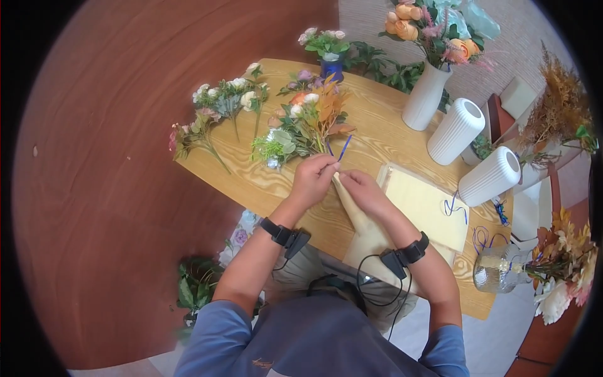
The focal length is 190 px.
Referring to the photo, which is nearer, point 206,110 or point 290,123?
point 290,123

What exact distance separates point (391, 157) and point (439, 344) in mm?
456

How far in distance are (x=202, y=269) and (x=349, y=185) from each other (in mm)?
1051

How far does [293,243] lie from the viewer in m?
0.397

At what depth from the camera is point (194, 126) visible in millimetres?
562

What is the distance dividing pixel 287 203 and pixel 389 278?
0.938 ft

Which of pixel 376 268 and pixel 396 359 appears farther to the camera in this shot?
pixel 376 268

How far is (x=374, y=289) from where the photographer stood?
532 mm

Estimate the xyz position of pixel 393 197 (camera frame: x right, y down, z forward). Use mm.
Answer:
(210, 1, 448)

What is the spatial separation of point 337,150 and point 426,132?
0.303 metres

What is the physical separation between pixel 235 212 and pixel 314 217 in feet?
2.784

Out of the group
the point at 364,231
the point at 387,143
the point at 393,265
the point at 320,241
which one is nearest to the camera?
the point at 393,265

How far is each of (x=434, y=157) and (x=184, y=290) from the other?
120.2 cm

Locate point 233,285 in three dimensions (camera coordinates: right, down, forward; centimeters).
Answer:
(-13.9, 16.3, 31.0)

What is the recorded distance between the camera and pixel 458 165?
45.6cm

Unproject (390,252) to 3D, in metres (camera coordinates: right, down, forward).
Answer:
(0.157, 0.108, 0.341)

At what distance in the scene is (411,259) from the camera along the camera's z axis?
0.315 m

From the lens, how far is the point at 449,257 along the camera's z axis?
0.379 metres

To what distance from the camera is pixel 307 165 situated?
35.9 cm

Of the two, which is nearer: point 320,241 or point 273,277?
point 320,241

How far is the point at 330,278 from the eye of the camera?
65.4 cm

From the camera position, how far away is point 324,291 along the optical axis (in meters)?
0.519

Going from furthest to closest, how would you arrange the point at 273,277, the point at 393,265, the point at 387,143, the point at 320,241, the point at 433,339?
the point at 273,277 > the point at 387,143 > the point at 320,241 > the point at 393,265 > the point at 433,339
